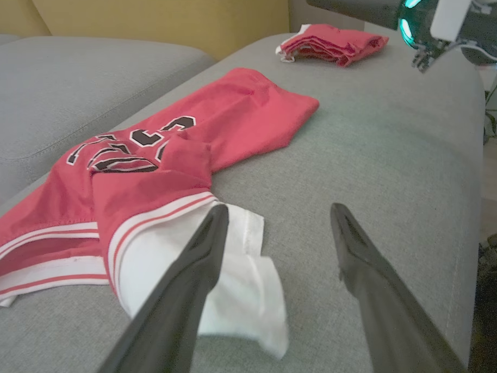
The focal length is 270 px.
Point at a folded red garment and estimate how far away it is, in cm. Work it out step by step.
Location: (332, 40)
Endpoints: (283, 41), (380, 49)
Apparent size = sqrt((380 - 283)^2 + (49 - 41)^2) = 97 px
Real size ≈ 17.1 cm
Distance = focal length * real size / apparent size = 270 * 17.1 / 97 = 47.6 cm
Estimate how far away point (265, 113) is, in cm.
32.6
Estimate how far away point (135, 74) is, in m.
0.600
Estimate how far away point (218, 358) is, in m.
0.171
